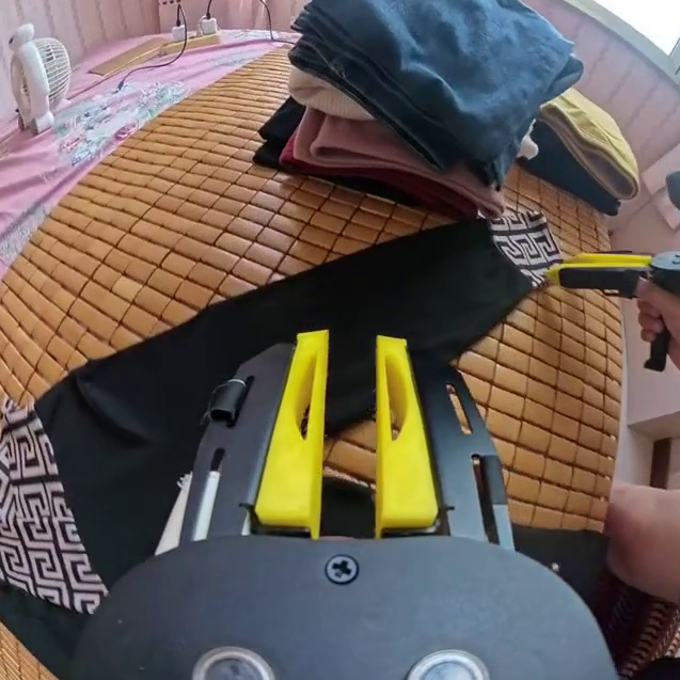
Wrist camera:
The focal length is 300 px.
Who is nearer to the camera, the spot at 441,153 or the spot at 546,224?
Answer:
The spot at 441,153.
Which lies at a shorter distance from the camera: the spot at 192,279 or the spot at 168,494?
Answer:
The spot at 168,494.
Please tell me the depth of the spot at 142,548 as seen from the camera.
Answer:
155 mm.
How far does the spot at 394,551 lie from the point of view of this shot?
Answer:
48 mm.
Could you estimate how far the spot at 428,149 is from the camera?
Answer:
191 mm.
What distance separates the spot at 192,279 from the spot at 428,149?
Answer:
221 mm.
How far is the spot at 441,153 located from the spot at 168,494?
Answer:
316 mm.
